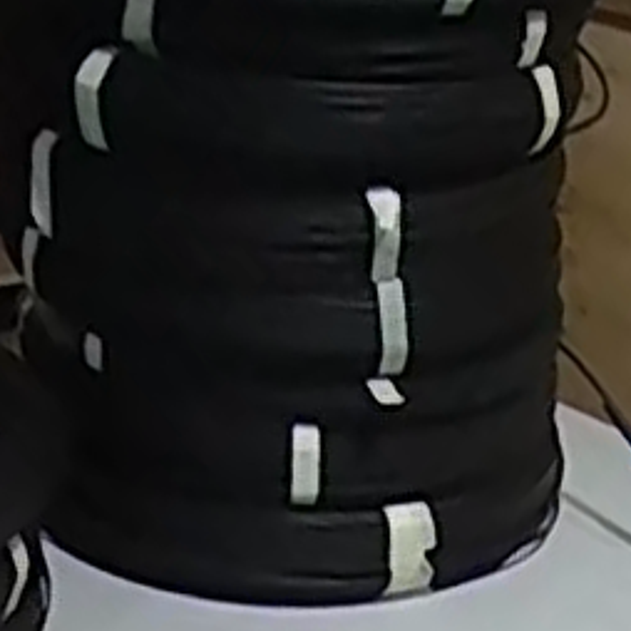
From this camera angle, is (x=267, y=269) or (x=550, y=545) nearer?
(x=267, y=269)

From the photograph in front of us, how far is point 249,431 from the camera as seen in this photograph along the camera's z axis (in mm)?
732

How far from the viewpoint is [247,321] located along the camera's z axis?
72.6 centimetres

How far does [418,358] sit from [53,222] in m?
0.189

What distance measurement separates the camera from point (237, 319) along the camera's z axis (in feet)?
2.393

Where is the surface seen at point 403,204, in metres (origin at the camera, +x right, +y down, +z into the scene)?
(0.040, -0.050, 0.691)

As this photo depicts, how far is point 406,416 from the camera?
736 mm

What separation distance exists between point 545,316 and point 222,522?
7.90 inches

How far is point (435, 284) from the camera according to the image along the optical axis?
719mm

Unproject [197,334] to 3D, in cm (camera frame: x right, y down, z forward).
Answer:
(-5.7, 0.9, 74.3)

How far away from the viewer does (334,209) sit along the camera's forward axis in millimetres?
700

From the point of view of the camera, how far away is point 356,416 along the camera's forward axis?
73.3 cm

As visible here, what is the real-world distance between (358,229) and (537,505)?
8.55 inches

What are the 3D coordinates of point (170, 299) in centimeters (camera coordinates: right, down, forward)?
(-7.1, -0.8, 74.9)

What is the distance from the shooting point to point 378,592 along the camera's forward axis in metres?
0.754

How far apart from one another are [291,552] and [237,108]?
21.6 centimetres

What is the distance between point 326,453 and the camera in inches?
29.05

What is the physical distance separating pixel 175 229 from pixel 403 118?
12.9 cm

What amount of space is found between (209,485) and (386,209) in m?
0.159
